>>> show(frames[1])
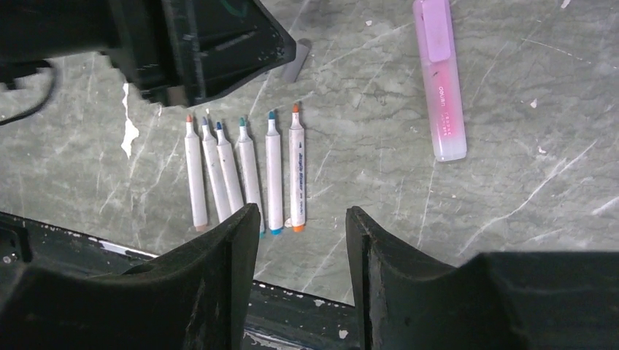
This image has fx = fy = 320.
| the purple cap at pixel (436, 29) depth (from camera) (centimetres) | 21.2 |
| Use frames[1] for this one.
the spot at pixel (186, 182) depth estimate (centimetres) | 30.6 |
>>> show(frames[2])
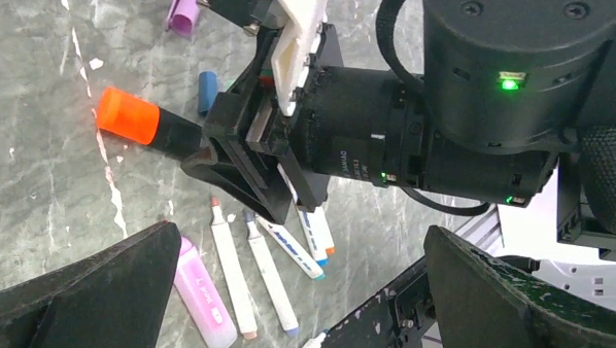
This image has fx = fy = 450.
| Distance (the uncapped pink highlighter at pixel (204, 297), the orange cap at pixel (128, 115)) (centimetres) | 12.9 |
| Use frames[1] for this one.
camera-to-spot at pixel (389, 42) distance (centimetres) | 23.6 |
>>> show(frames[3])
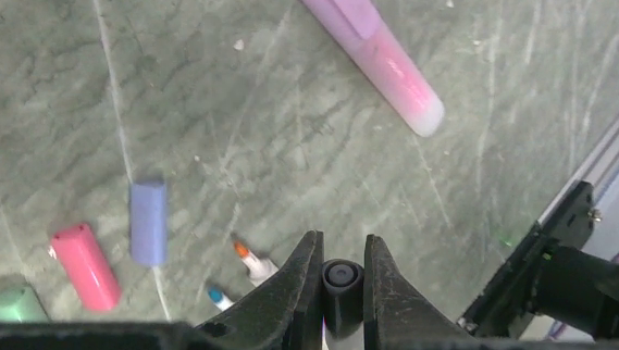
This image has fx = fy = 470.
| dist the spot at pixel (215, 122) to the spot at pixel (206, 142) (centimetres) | 0.9 |
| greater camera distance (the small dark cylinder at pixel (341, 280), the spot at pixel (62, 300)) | spot at pixel (62, 300) |
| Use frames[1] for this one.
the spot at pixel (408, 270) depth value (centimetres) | 7.0 |
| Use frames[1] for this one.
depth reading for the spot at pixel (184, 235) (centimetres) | 32.5 |
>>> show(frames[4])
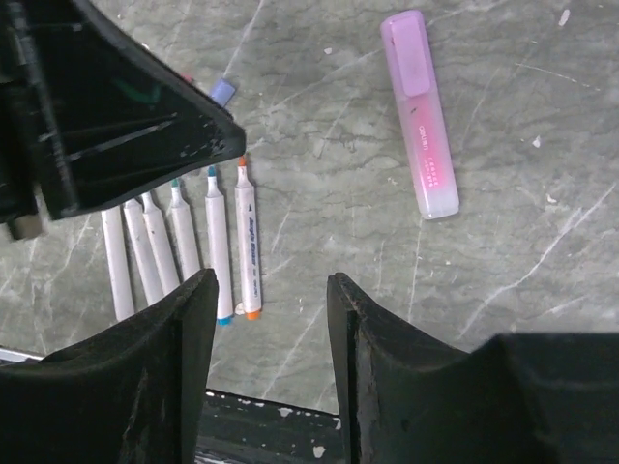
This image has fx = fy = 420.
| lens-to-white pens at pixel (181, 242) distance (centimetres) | 28.4 |
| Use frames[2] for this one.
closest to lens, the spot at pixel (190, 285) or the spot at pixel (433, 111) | spot at pixel (433, 111) |
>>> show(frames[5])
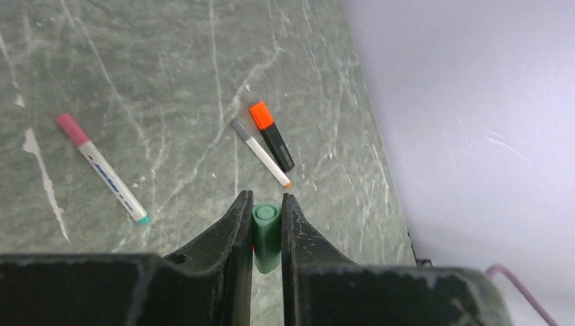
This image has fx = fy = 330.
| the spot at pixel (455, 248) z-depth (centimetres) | 72.2 |
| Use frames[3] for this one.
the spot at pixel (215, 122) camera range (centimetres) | 19.4 |
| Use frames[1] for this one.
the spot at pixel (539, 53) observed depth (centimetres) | 21.9 |
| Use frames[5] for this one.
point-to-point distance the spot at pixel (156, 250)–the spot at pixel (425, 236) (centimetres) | 63.6 |
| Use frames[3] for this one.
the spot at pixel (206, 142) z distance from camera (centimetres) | 19.4 |
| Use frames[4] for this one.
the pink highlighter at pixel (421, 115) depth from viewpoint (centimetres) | 24.0 |
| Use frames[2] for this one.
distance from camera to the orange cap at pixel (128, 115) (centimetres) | 27.2 |
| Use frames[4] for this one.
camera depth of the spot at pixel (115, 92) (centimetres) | 14.1 |
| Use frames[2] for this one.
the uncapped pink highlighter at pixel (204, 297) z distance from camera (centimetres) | 30.3 |
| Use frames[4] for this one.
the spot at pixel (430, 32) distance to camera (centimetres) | 24.2 |
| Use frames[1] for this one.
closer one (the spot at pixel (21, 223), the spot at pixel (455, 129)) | spot at pixel (455, 129) |
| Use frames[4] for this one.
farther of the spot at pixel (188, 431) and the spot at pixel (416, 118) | spot at pixel (416, 118) |
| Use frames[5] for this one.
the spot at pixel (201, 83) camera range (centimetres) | 40.2 |
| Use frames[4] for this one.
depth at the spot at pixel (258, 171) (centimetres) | 27.4 |
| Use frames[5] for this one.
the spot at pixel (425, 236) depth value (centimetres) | 76.3 |
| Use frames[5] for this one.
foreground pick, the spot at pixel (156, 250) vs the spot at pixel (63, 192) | spot at pixel (63, 192) |
